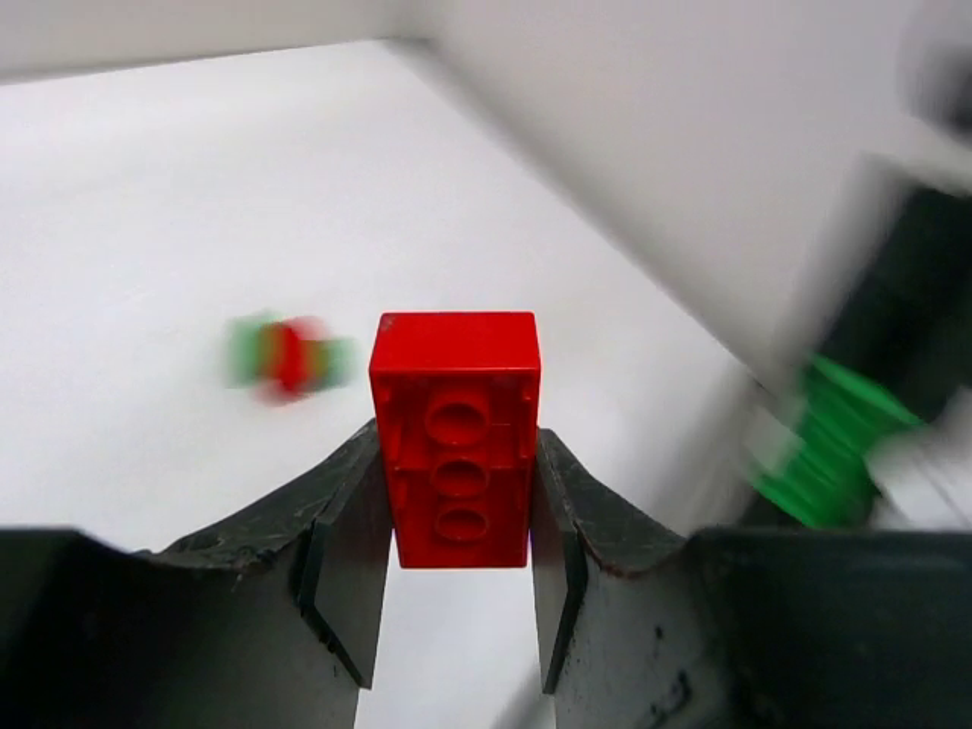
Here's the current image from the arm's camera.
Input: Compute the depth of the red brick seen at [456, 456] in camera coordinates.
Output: It's roughly 0.122 metres from the lens.
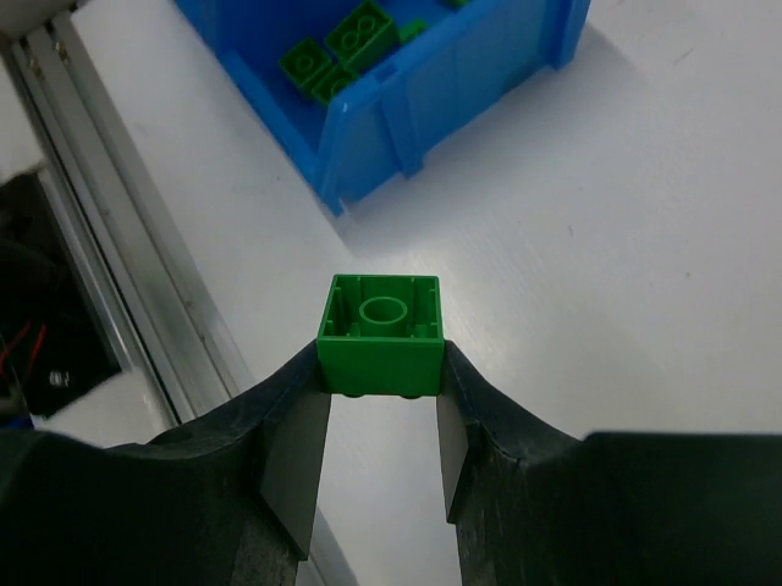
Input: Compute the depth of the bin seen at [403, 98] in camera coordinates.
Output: It's roughly 0.267 metres from the lens.
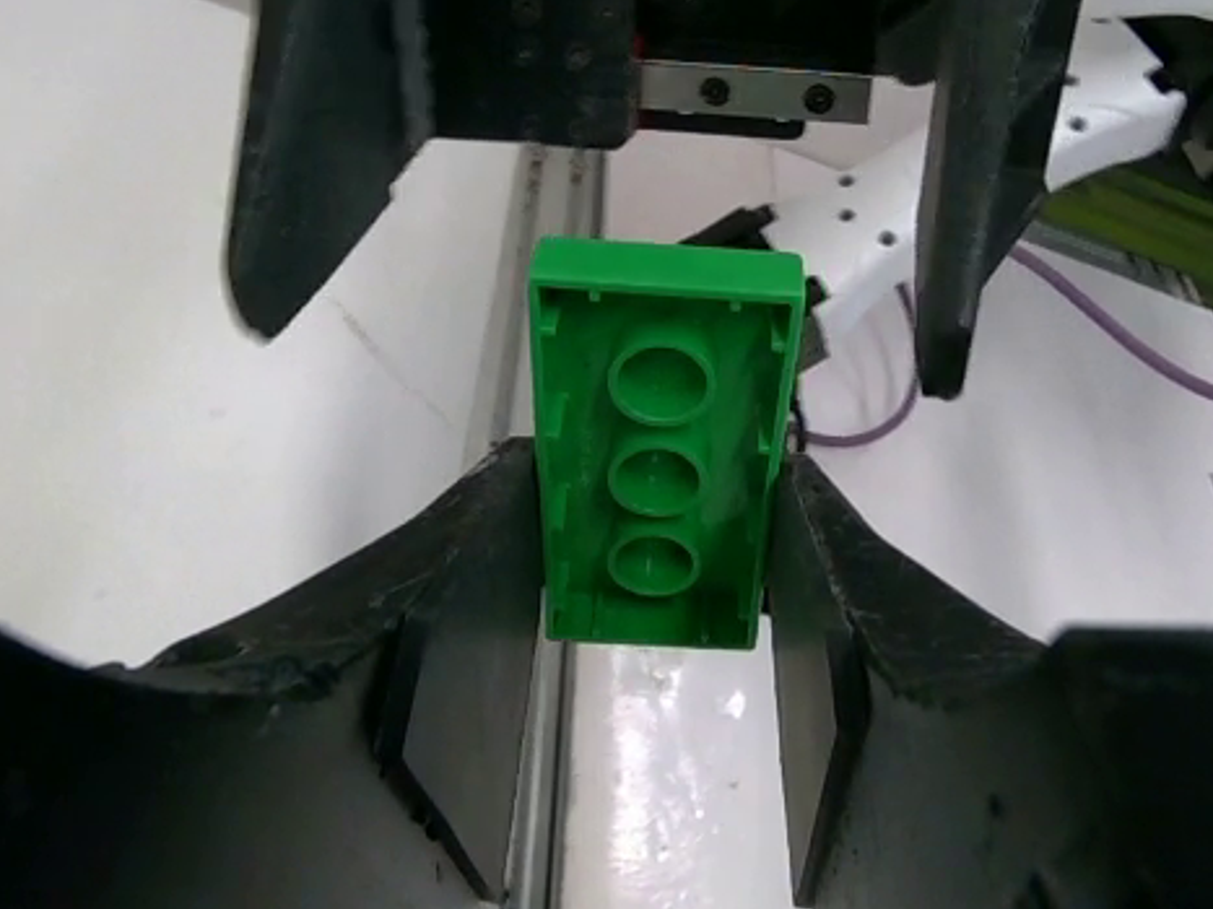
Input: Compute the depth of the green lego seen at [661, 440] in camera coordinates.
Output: It's roughly 0.128 metres from the lens.
